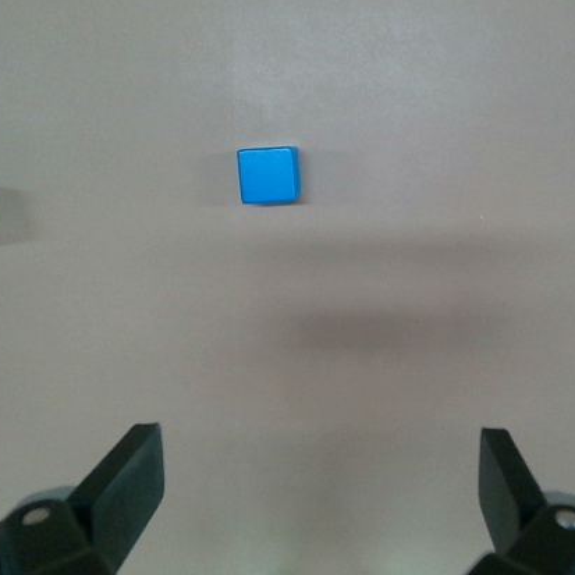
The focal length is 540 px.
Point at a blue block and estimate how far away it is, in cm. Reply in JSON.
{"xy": [269, 170], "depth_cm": 49.0}
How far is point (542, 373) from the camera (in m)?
0.576
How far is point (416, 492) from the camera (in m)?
0.601
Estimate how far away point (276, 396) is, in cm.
58.0
